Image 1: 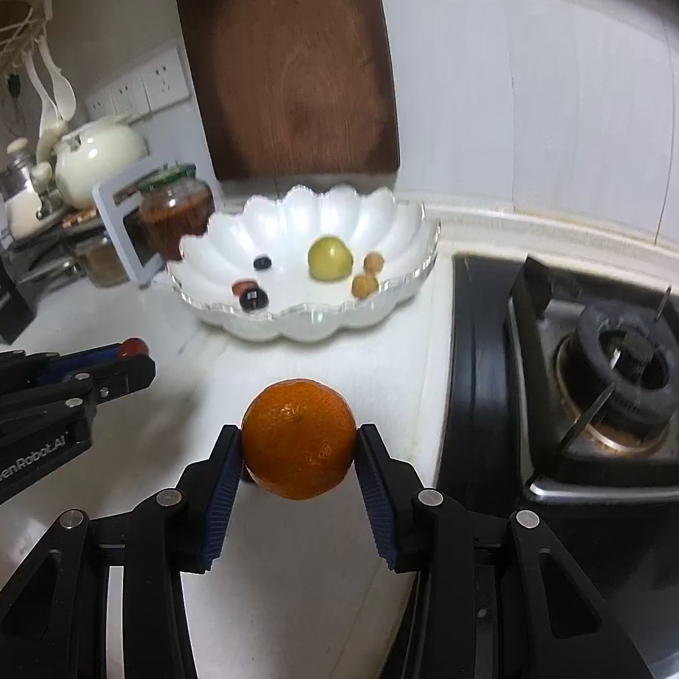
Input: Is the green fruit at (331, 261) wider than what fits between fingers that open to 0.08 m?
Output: No
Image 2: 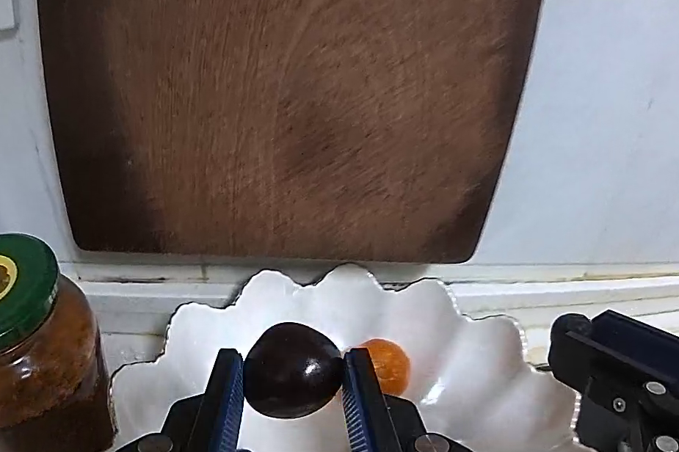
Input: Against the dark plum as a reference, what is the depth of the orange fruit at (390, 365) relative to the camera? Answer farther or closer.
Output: Farther
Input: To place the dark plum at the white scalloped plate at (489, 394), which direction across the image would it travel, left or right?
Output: Right
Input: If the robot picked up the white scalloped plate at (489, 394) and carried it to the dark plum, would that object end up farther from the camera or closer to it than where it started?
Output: Closer
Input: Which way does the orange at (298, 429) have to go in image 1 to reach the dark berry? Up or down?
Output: Up
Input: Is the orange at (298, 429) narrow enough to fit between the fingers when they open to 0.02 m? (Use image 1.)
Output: No
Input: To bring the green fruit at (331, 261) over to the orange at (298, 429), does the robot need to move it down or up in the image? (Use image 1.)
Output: Down
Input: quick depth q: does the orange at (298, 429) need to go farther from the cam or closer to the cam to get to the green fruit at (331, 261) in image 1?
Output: Farther
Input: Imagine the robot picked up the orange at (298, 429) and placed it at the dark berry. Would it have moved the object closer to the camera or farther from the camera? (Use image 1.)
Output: Farther
